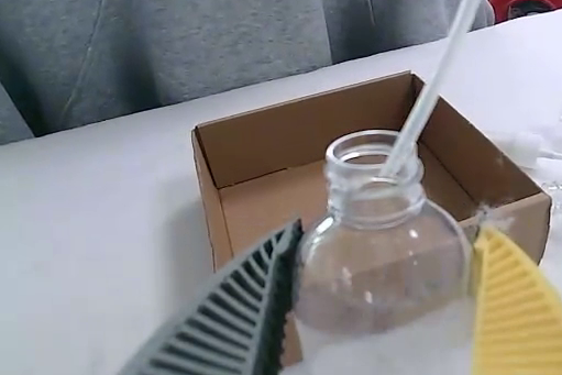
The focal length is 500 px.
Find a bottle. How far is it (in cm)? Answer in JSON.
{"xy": [385, 311], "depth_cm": 10.7}
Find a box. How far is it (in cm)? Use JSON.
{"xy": [260, 157], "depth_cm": 33.6}
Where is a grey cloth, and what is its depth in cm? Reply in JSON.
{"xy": [145, 0], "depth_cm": 39.4}
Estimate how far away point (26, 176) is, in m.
0.384
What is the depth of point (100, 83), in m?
0.425
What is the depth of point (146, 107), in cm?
44.7
